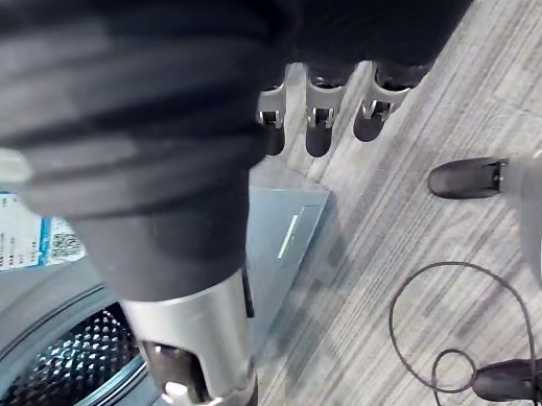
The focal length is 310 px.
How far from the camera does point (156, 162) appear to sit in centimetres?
4.9

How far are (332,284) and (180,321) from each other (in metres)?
0.656

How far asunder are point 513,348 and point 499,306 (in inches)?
2.96

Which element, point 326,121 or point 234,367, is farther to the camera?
point 326,121

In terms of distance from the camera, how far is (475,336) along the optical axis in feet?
1.775

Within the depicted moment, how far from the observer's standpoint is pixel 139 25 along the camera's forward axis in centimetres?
4.1

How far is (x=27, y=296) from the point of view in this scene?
24.3 cm

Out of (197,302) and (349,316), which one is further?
(349,316)

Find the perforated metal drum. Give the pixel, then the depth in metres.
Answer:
(48,386), 0.409 metres

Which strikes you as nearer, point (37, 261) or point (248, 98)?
point (248, 98)

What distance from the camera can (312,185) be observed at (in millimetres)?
644

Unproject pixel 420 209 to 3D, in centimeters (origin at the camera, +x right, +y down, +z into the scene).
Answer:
(28.1, 1.2, 58.5)

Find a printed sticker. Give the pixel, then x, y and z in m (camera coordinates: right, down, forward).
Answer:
(6,236), at (-0.181, 0.023, 0.218)

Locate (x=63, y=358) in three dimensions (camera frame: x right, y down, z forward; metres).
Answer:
(-0.288, 0.216, 0.424)

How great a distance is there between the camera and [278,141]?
141 mm

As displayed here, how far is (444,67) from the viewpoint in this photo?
1.829 ft

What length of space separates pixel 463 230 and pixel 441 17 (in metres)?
0.580

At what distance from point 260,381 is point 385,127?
2.278 ft

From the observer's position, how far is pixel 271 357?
2.550 ft
